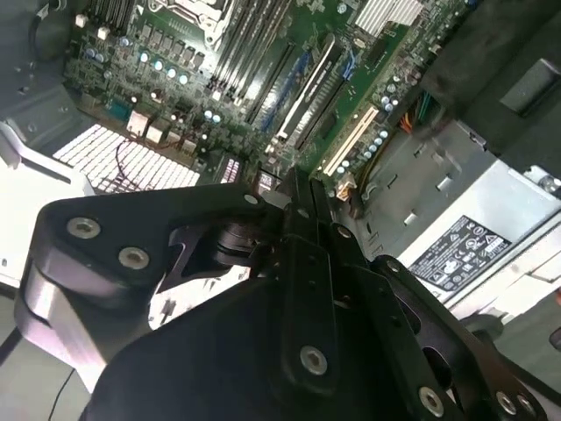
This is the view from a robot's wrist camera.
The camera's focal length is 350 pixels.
The point at (x=478, y=144) appears at a camera distance of 24.7 centimetres.
As far as I can tell, the point at (x=404, y=153) is 33.6 centimetres from the camera.
Between the point at (x=557, y=108) and the point at (x=491, y=22), the nearer to the camera turns out to be the point at (x=557, y=108).
Measured from the camera, the point at (x=445, y=109) sits behind the point at (x=216, y=345) by 21.6 centimetres.
The camera depth at the point at (x=479, y=163) is 23.8 centimetres.
